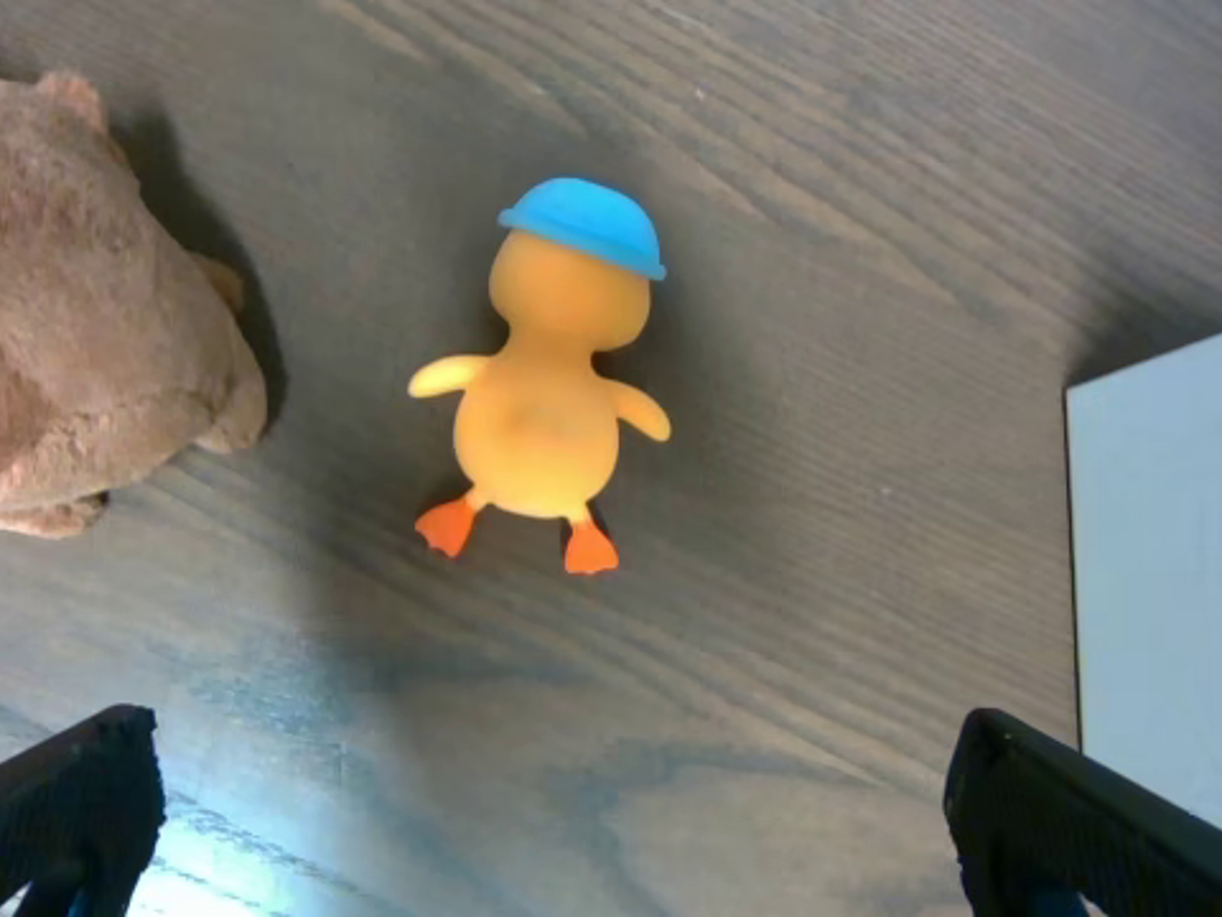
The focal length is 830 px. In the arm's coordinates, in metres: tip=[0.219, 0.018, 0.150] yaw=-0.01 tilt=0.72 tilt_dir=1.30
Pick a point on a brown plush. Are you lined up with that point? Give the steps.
Brown plush: at (54, 360)
Where the gripper would land, going straight down: (419, 695)
Gap right in the image: about -0.088 m
Gap up in the image: about 0.072 m
Image right, in the arm's axes = (cos(yaw), sin(yaw)) = (cos(-0.01), sin(-0.01)) = (1.000, -0.010)
Image up, in the arm's axes = (-sin(yaw), cos(yaw)) = (0.010, 1.000)
Move = gap right * image right + gap up * image up = -0.088 * (1.000, -0.010) + 0.072 * (0.010, 1.000) = (-0.087, 0.073) m
New position = tip + move = (0.219, 0.018) + (-0.087, 0.073) = (0.132, 0.091) m
Length of the move = sqrt((-0.087)^2 + 0.073^2) = 0.114 m
Lined up (within 0.02 m)? 0.114 >= 0.02, so no
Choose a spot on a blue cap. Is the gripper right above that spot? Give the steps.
Blue cap: at (568, 212)
Where the gripper would land, going straight down: (419, 695)
Gap right in the image: about 0.034 m
Gap up in the image: about 0.137 m
Image right, in the arm's axes = (cos(yaw), sin(yaw)) = (cos(-0.01), sin(-0.01)) = (1.000, -0.010)
Image up, in the arm's axes = (-sin(yaw), cos(yaw)) = (0.010, 1.000)
Move = gap right * image right + gap up * image up = 0.034 * (1.000, -0.010) + 0.137 * (0.010, 1.000) = (0.035, 0.137) m
New position = tip + move = (0.219, 0.018) + (0.035, 0.137) = (0.254, 0.155) m
Length of the move = sqrt(0.035^2 + 0.137^2) = 0.141 m
Lined up (within 0.02 m)? 0.141 >= 0.02, so no
